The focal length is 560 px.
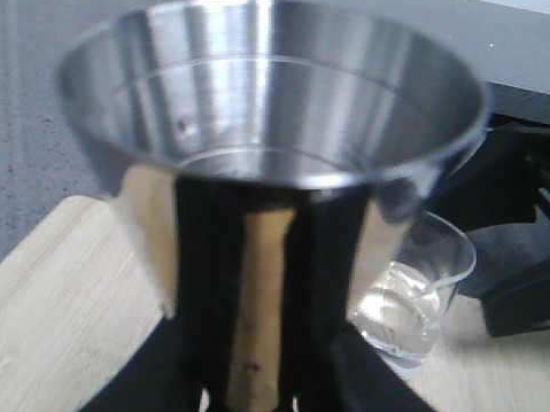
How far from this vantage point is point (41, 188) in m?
0.35

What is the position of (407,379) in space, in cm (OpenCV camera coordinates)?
(5.6, 7.3, 25.0)

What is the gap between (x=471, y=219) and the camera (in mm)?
303

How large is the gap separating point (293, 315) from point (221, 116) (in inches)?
2.16

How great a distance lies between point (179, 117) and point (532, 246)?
35.2 centimetres

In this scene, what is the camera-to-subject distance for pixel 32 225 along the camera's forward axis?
320 mm

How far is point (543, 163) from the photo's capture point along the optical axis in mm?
299

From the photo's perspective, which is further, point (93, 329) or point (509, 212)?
point (509, 212)

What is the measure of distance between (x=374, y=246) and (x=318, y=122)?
1.98 inches

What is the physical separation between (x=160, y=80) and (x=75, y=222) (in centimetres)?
21.7

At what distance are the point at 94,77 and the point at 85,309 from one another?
185 mm

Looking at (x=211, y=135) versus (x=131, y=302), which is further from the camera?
(x=131, y=302)

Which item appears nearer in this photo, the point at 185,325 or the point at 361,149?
the point at 185,325

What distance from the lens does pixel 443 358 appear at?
10.60 inches

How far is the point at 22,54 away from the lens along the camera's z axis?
0.52 metres

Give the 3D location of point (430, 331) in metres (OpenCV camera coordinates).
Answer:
(0.066, 0.053, 0.251)

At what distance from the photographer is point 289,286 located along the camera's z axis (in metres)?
0.07

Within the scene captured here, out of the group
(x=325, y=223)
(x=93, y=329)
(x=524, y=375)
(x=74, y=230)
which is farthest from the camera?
(x=74, y=230)

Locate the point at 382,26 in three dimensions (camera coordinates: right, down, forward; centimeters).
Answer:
(2.0, -3.3, 10.3)

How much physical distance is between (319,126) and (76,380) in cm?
16.0

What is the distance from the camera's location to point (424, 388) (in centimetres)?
25.2

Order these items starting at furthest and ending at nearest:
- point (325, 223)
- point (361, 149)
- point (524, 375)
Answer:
point (524, 375) → point (361, 149) → point (325, 223)

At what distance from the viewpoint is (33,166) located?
36.9 centimetres
